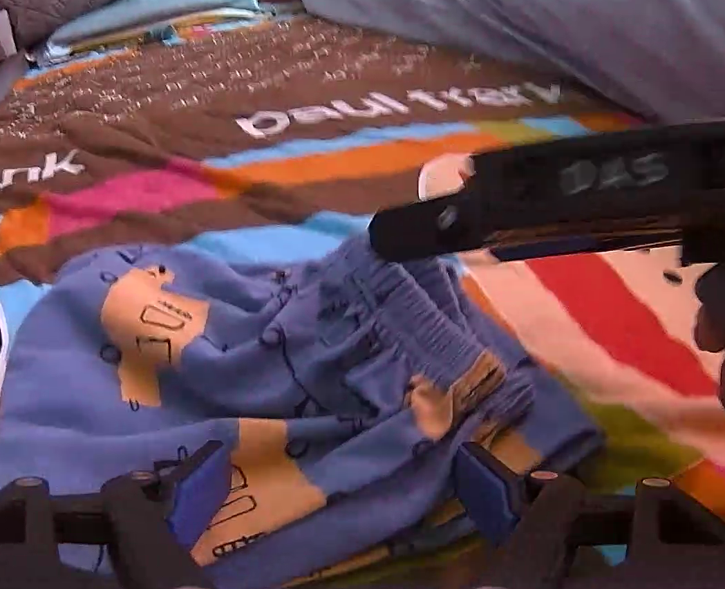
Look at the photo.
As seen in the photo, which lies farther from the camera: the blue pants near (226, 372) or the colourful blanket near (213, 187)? the colourful blanket
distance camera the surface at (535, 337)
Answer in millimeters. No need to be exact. 255 millimeters
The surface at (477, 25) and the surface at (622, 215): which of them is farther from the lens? the surface at (477, 25)
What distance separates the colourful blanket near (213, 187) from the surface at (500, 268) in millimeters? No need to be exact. 238 millimeters
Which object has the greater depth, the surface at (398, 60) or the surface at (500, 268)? the surface at (398, 60)
